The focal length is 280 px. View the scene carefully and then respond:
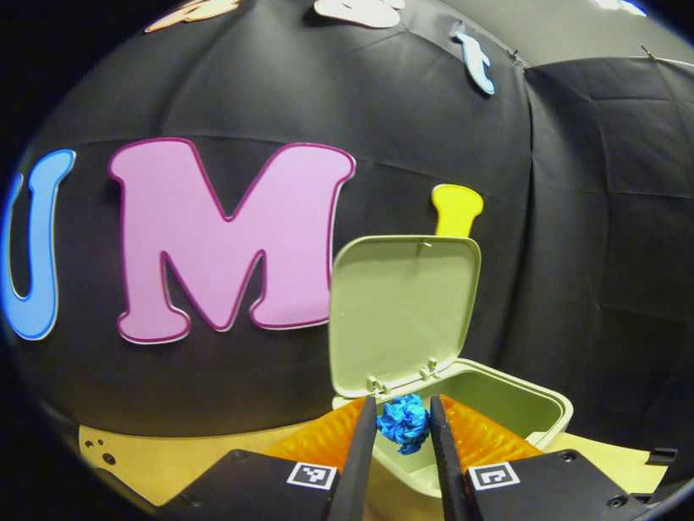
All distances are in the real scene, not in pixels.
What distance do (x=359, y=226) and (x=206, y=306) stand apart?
10.50 inches

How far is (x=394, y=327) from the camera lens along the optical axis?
27.3 cm

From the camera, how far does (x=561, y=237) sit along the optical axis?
0.59m

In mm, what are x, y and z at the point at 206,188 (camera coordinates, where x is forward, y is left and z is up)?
(312, 187, 107)

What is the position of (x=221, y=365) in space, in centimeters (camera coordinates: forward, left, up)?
(36.0, 20.3, -17.5)

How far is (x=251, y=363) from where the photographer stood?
1.262 feet

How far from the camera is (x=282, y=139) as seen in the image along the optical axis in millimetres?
345

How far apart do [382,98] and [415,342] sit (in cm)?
44.2

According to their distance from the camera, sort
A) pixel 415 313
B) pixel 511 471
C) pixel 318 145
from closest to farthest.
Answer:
pixel 511 471
pixel 415 313
pixel 318 145

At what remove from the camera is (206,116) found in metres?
0.28

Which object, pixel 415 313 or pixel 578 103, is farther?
pixel 578 103

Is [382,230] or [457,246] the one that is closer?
[457,246]

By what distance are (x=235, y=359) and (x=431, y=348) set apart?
291mm

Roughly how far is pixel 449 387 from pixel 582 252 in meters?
0.59

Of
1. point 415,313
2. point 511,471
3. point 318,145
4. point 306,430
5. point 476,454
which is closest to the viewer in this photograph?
point 511,471

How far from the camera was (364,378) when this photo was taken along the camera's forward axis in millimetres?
267

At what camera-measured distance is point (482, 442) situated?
71 millimetres

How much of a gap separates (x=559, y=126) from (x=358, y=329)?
934 millimetres

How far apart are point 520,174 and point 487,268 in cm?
33.4

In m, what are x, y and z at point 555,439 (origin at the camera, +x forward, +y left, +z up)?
(0.131, -0.171, -0.176)

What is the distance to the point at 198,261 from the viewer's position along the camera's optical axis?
32.3 cm

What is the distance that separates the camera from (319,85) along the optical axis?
346 millimetres

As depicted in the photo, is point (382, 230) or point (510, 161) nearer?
point (382, 230)
